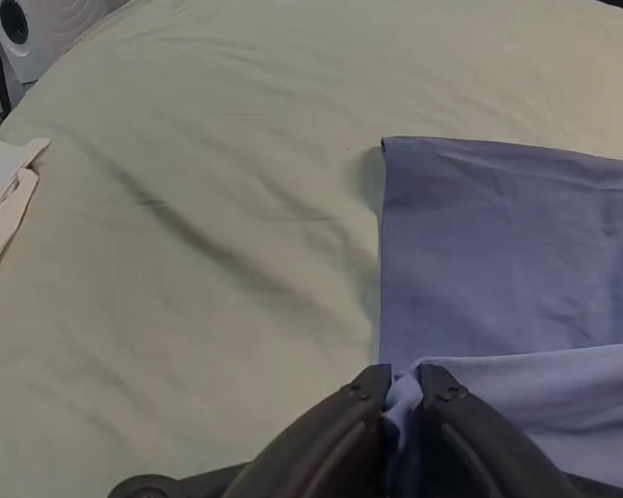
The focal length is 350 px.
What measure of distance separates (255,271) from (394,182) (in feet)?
0.381

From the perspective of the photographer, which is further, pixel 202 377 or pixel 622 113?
pixel 622 113

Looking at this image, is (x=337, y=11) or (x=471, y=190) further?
(x=337, y=11)

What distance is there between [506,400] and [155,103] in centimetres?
42.6

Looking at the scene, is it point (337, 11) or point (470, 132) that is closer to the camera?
point (470, 132)

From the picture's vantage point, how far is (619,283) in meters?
0.176

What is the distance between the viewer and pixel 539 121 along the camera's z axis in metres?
0.267

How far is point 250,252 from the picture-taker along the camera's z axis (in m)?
0.237

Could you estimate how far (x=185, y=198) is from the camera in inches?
10.75

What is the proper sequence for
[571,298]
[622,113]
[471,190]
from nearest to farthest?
1. [571,298]
2. [471,190]
3. [622,113]

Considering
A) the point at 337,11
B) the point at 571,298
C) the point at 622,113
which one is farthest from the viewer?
the point at 337,11

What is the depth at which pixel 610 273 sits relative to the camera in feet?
0.594

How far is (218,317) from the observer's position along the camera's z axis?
0.218 metres

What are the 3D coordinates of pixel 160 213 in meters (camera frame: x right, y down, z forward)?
(-0.124, -0.027, 0.269)

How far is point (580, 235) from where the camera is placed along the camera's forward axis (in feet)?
0.659

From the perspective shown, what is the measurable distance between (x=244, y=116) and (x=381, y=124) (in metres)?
0.132

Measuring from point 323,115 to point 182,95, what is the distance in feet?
0.578

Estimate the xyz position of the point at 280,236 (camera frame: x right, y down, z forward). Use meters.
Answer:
(-0.022, -0.009, 0.240)

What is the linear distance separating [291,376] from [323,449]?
12.6 cm

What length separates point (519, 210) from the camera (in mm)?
219

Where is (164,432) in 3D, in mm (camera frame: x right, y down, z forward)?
(-96, 109, 186)

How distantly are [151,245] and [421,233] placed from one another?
0.201 m

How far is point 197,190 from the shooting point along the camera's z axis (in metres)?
0.274
